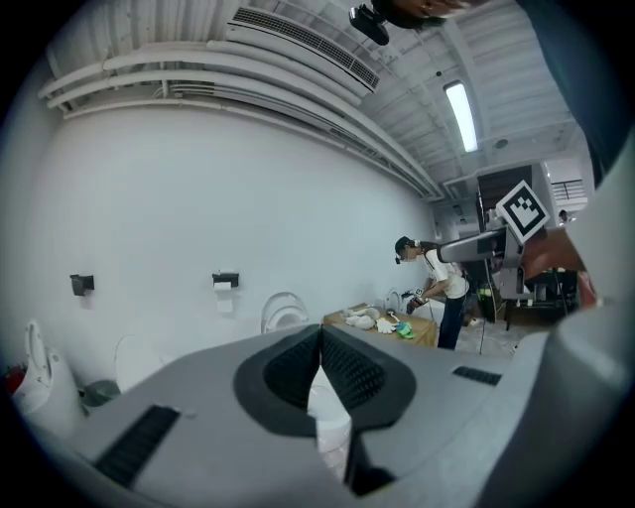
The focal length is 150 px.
The point at (303, 319) — depth? (Unit: centimetres) 101.5
Depth to the point at (234, 164), please. (Unit: centimetres) 100.5
Between the point at (389, 265) and the point at (193, 314), which is nearer the lens? point at (193, 314)
Nearer to camera: the point at (196, 223), or the point at (452, 208)? point at (196, 223)
Can you measure the point at (389, 265) to the point at (238, 131)? (Unit: centimetres) 235.6
Now find how far the point at (196, 223) is from the point at (303, 319). (Unit: centimetres) 99.9
